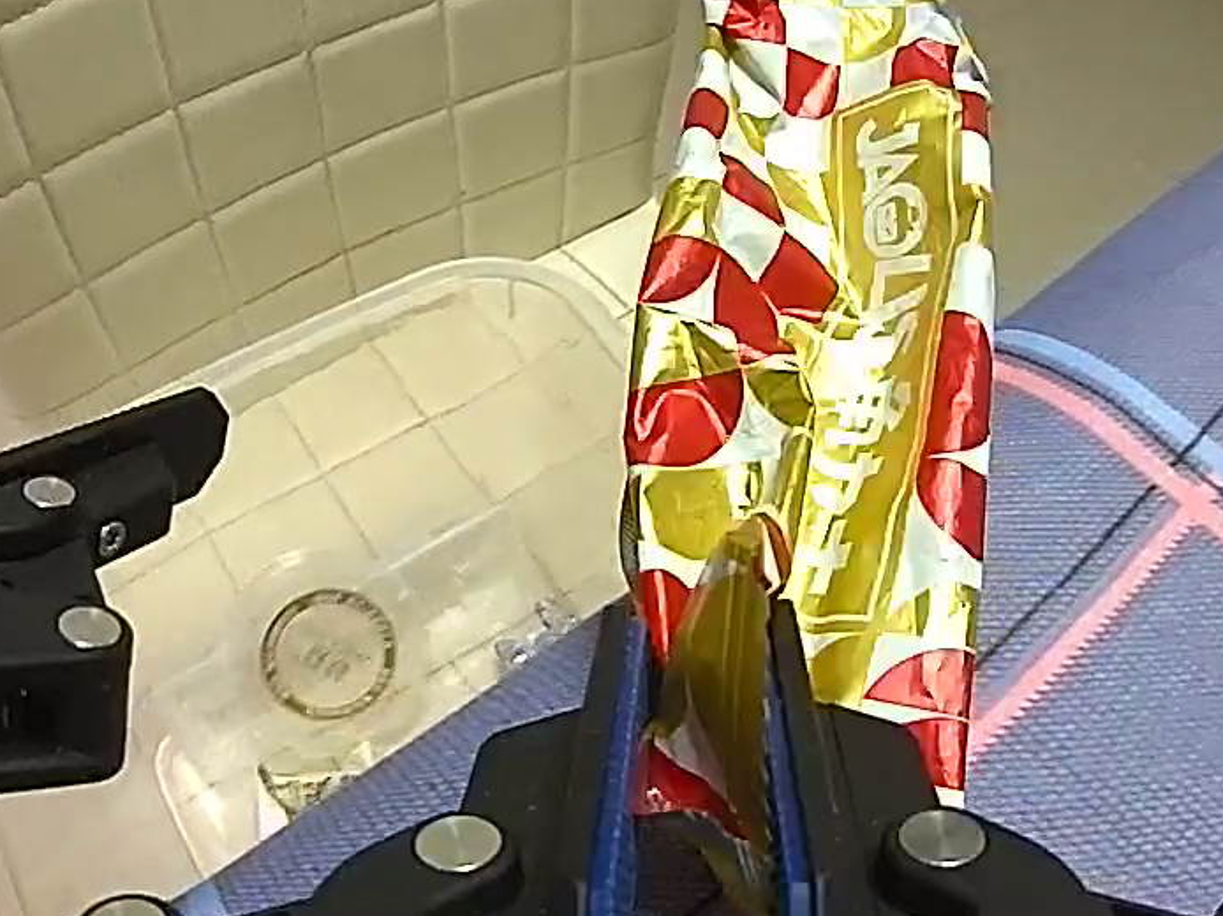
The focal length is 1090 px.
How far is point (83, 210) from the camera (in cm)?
38.8
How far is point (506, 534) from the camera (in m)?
0.462
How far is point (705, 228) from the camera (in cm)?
15.7
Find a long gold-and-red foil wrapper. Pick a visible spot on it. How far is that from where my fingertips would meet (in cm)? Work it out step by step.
Where the fingertips would meet: pixel (701, 660), depth ≈ 12.9 cm
Long gold-and-red foil wrapper: pixel (816, 303), depth ≈ 16.4 cm
Forward = object depth - fingertip depth = 16.4 - 12.9 = 3.5 cm
Right of the fingertips ≈ 1.8 cm
Down from the fingertips ≈ -4.5 cm
Distance = √(forward² + right² + down²) = √(3.5² + 1.8² + (-4.5)²) = 6.0 cm
